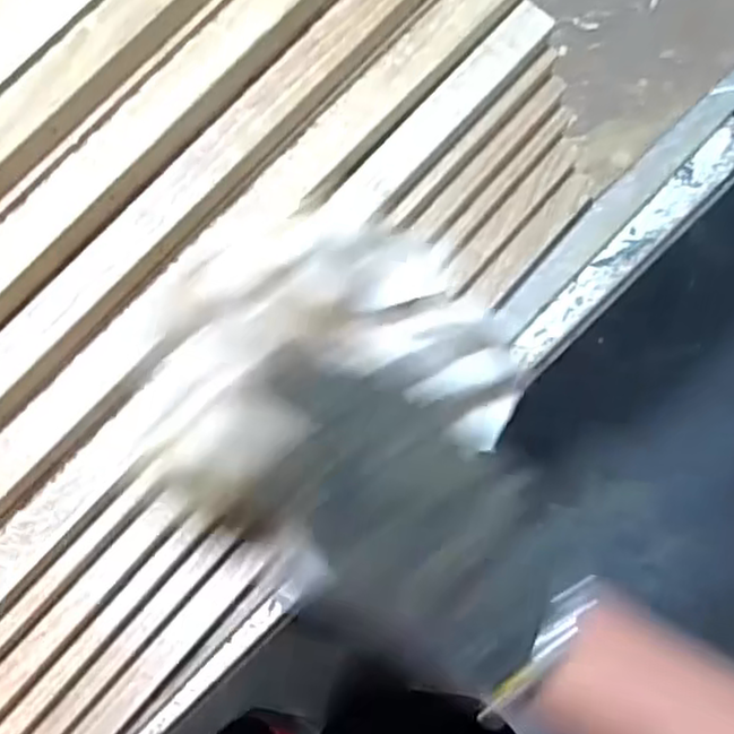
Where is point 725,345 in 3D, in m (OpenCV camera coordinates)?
(0.584, -0.029, 1.413)

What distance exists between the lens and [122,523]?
12.76 inches

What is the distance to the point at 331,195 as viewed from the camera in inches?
13.52

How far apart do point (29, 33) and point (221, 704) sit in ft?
3.458

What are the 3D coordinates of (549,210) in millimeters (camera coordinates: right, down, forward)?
(92, -79, 442)

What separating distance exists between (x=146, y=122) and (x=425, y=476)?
166mm

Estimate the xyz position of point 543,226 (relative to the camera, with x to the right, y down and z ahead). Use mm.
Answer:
(89, -71, 440)

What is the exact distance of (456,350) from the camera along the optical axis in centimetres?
36.9

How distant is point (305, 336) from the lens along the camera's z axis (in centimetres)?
31.9

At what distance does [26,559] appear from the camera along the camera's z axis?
0.297 metres

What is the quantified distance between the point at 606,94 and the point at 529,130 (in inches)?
3.97

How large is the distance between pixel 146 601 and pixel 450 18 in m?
0.283

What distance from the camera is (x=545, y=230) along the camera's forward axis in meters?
0.441

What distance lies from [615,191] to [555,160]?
0.192 ft

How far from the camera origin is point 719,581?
49.21 inches

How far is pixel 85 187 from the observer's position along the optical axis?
29.4 centimetres

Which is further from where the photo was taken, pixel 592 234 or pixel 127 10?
pixel 592 234

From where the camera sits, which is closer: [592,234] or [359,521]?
[359,521]

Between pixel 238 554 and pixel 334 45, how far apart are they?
225 mm

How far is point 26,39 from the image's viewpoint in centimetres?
29.0
